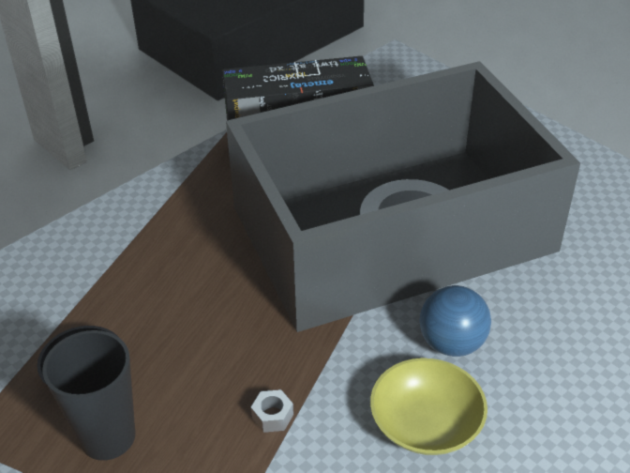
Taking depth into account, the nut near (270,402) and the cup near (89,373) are 0.16 metres apart.
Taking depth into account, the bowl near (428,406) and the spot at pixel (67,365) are 0.32 metres apart.
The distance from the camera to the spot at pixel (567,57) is 2.79 metres.
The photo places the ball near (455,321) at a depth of 0.82 metres.
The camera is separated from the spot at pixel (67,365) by 0.76 metres.
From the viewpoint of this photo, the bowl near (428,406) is 0.81 metres away.
